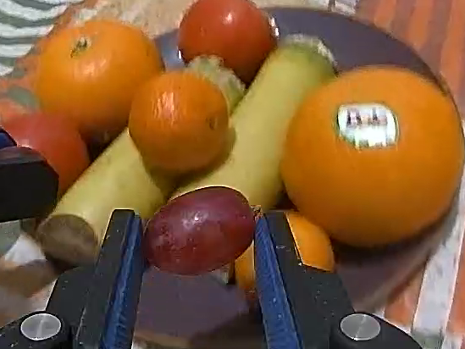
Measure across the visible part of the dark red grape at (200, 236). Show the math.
True size ≈ 1.9 cm
Edges: (185, 194), (213, 270)
Apparent size = √((213 − 185)² + (270 − 194)²) = 81 px
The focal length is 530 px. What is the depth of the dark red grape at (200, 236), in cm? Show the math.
Depth = focal length × true size ÷ apparent size = 530 × 1.9 ÷ 81 = 12.4 cm
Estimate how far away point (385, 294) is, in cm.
16.6
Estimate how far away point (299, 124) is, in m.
0.180
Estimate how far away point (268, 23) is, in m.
0.250
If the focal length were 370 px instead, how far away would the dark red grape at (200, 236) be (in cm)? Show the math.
Depth = focal length × true size ÷ apparent size = 370 × 1.9 ÷ 81 = 8.7 cm
